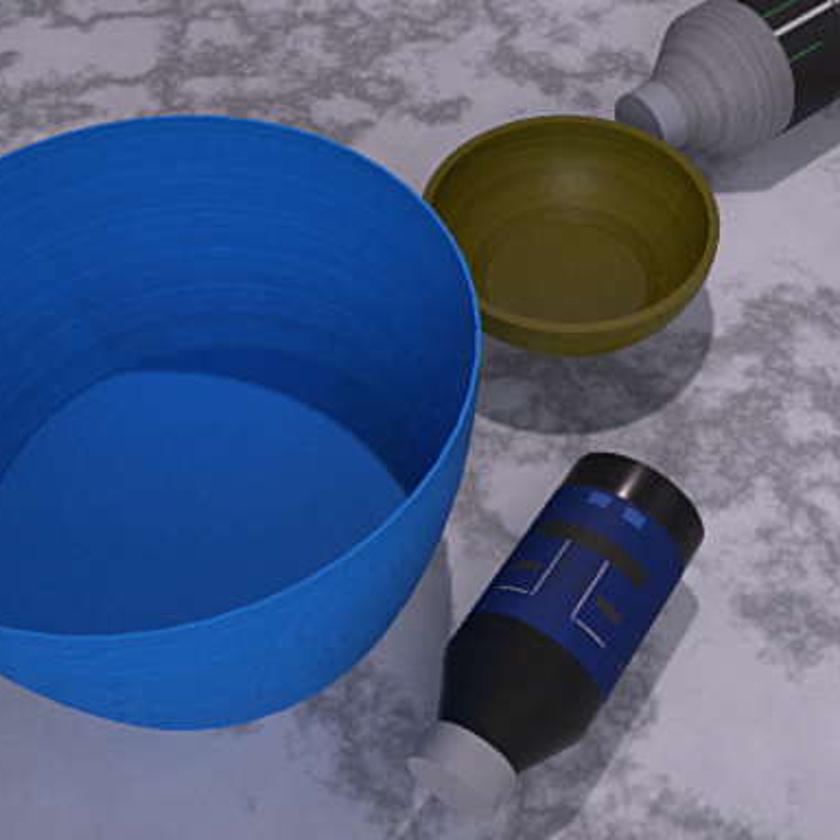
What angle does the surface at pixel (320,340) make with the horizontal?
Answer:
72 degrees
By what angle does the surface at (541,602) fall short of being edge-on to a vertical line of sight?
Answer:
85 degrees
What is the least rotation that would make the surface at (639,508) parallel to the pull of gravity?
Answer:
74 degrees
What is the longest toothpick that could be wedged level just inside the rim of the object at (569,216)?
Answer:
0.106 meters
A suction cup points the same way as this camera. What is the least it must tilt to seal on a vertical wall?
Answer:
54 degrees
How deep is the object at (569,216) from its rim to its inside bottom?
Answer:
0.037 meters
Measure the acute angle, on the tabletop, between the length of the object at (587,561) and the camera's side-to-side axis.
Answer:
56 degrees
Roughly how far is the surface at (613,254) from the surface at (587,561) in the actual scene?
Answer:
0.175 meters
